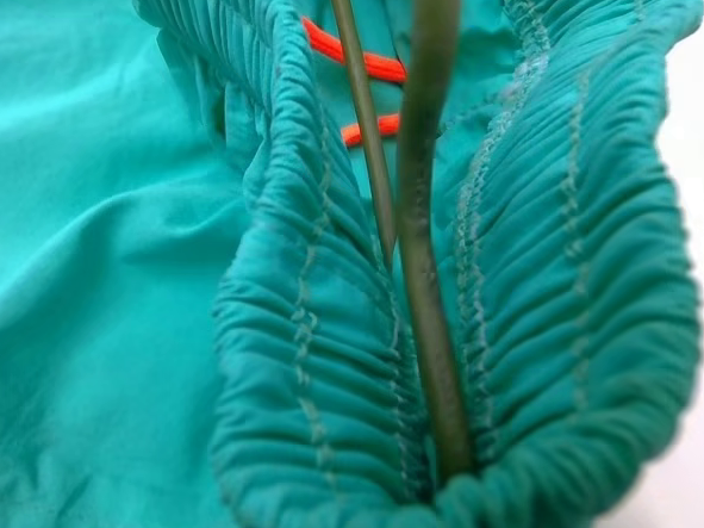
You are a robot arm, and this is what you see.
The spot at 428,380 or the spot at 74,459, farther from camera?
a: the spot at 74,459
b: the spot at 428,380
a: the spot at 74,459

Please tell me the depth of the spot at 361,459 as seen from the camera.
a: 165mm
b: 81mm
b: 81mm

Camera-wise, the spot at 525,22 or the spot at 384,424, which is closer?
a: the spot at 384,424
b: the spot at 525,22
a: the spot at 384,424

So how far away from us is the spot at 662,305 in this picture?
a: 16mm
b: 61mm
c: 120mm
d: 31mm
b: 61mm

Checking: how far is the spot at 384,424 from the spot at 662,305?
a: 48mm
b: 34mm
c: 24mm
a: 48mm

